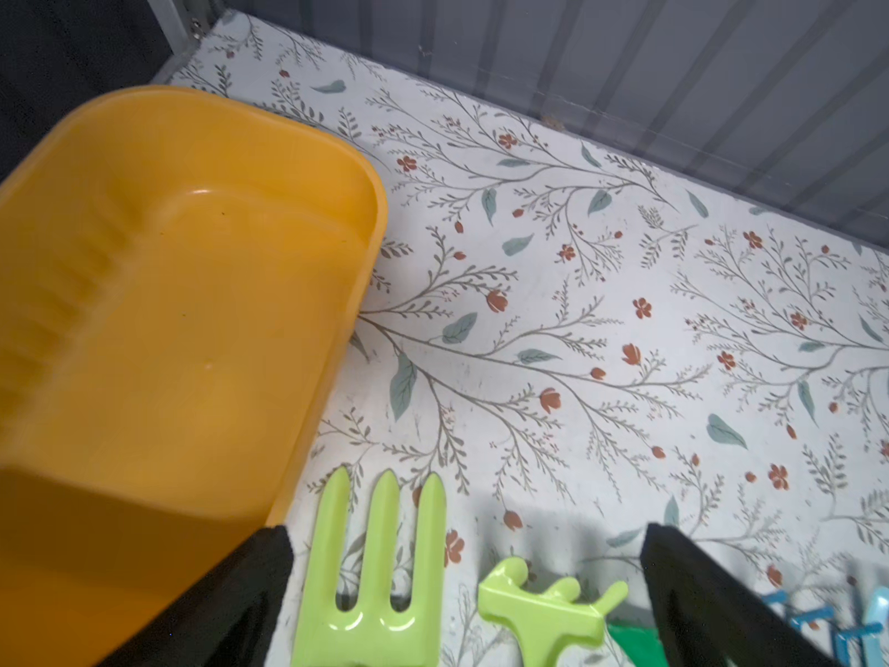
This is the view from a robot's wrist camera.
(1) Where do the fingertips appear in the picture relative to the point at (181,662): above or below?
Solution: above
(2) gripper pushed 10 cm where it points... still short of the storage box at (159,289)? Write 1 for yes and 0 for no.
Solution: 1
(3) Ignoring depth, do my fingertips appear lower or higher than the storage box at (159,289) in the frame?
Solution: lower
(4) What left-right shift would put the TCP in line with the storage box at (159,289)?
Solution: left: 183 mm
